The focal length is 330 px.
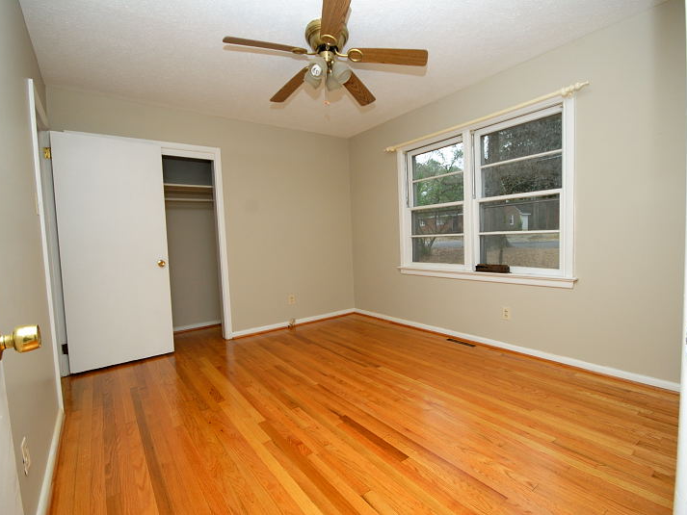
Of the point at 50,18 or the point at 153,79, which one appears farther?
the point at 153,79

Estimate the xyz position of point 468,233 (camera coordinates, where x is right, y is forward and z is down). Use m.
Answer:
(1.29, 3.42, -0.25)

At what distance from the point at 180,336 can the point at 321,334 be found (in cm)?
174

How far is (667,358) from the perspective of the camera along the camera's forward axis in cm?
225

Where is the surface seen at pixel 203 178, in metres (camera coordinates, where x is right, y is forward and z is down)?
(-1.77, 4.24, -1.00)

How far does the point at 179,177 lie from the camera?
13.4 ft

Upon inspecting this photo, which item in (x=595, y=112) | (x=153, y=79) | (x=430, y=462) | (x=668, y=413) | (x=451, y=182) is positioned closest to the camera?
(x=430, y=462)

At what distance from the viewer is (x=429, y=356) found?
309 centimetres

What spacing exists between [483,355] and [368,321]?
5.73ft

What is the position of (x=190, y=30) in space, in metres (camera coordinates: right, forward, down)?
(-1.04, 2.28, -1.55)

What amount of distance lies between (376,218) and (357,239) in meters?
0.48

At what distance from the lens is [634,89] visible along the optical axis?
90.3 inches

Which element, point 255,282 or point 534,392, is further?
point 255,282

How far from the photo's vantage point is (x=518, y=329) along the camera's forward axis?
3047 mm

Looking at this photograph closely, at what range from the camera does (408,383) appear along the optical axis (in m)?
2.57

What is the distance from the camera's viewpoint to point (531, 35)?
247 centimetres

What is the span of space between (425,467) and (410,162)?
330 centimetres

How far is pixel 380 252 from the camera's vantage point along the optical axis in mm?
4501

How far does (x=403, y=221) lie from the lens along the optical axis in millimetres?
4133

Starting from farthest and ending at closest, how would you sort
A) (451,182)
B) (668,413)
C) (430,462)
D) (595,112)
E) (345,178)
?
(345,178)
(451,182)
(595,112)
(668,413)
(430,462)

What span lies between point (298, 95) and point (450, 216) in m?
2.04

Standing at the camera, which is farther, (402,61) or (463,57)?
(463,57)

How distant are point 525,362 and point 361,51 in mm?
2733
